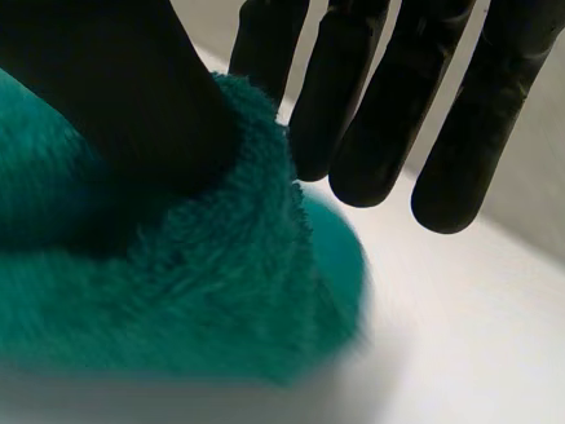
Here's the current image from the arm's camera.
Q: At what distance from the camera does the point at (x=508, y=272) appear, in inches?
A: About 17.9 in
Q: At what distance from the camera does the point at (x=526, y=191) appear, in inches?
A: About 22.4 in
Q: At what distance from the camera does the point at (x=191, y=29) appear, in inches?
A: About 28.6 in
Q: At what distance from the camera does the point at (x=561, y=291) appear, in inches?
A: About 18.3 in
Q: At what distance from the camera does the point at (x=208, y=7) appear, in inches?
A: About 27.9 in
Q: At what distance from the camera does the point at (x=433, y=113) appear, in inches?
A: About 23.5 in
